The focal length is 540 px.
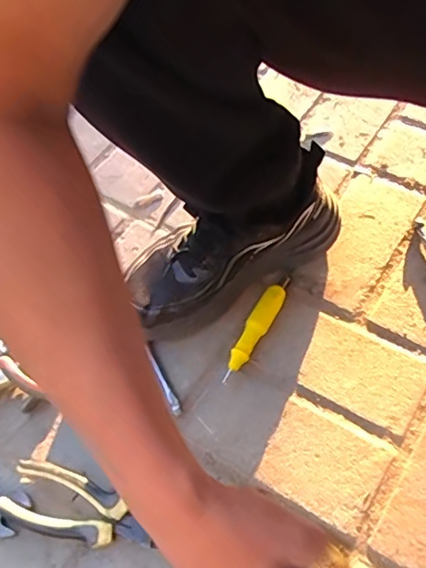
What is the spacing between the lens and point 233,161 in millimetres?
440

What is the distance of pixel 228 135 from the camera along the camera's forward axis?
0.416 meters

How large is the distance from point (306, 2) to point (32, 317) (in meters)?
0.252

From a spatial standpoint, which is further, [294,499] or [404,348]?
[404,348]

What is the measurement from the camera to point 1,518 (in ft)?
1.549

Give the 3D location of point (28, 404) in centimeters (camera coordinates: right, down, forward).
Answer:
(-17.6, 11.7, 53.0)

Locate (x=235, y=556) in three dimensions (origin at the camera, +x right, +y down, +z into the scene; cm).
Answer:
(1.2, 14.3, 27.5)

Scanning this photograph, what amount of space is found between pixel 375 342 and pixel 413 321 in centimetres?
4.8

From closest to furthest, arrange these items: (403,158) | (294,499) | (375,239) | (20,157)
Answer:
1. (20,157)
2. (294,499)
3. (375,239)
4. (403,158)

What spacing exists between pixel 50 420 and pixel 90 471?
6.6cm

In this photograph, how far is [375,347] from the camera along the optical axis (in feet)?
1.745

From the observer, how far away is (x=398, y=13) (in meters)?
0.357

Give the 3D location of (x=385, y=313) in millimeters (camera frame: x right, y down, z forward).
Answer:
(181, 31, 551)

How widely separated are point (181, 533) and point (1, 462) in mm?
312

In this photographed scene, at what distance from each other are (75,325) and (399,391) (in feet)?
1.136

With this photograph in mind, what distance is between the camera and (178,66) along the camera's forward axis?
1.109 feet

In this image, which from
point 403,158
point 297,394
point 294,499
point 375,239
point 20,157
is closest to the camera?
point 20,157

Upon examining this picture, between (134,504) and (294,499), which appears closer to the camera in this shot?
(134,504)

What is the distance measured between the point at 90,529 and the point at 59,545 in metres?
0.035

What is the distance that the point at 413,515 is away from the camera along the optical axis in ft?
1.432

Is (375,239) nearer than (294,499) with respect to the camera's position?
No

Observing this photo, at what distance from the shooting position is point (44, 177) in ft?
0.881

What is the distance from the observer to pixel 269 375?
53.2cm
